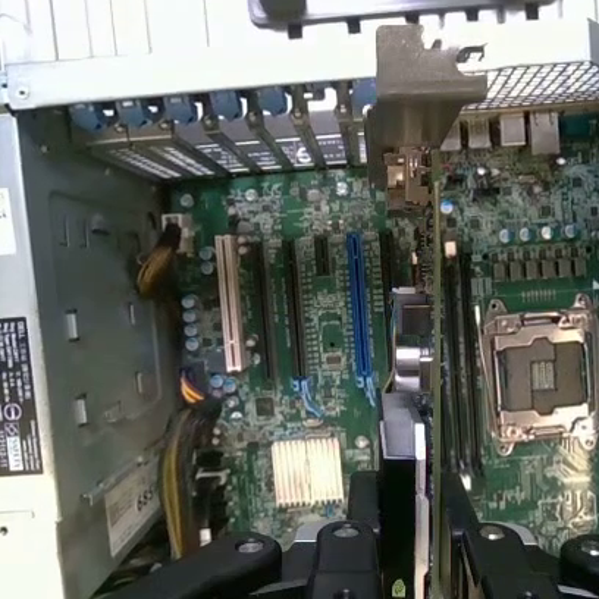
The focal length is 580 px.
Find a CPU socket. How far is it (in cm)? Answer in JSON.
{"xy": [542, 356], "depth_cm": 37.3}
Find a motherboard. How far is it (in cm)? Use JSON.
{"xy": [558, 245], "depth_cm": 36.9}
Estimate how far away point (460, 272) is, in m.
0.368
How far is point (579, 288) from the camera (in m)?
0.371
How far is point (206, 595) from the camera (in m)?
0.093
